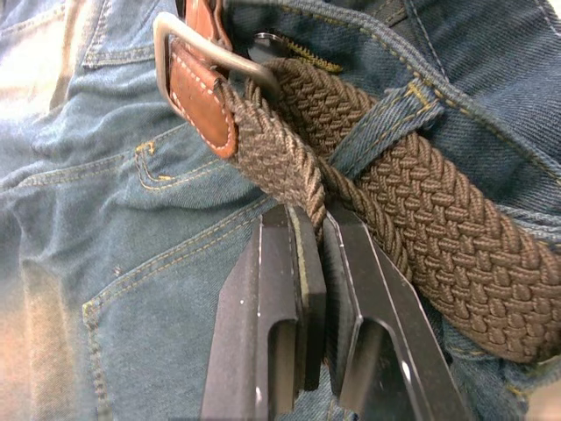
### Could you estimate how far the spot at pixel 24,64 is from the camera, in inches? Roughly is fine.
14 in.

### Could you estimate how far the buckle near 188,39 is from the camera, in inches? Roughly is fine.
4 in.

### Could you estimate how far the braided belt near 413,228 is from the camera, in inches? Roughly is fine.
4 in.

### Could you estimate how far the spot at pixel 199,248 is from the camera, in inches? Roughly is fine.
8 in.

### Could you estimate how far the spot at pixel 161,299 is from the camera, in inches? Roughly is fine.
8 in.

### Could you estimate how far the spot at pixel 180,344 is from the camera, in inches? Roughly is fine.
7 in.

